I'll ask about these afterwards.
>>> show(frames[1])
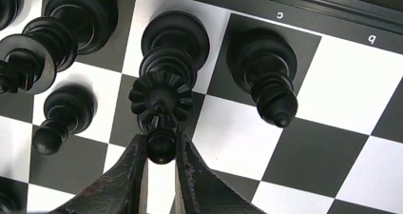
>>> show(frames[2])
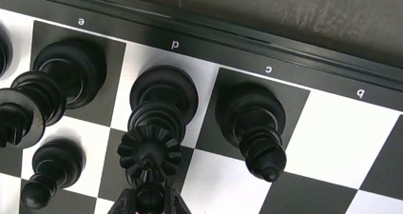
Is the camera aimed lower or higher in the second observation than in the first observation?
Higher.
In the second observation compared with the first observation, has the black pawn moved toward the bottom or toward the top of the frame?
Toward the bottom.
